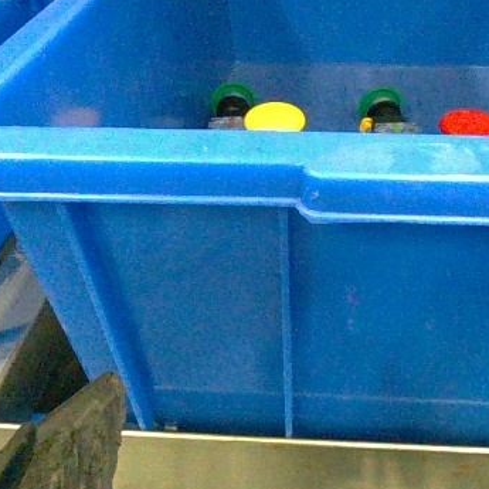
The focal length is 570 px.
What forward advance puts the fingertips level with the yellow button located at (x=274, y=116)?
34.8cm

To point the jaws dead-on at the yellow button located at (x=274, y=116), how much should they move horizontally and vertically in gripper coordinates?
left 2.7cm / down 4.5cm

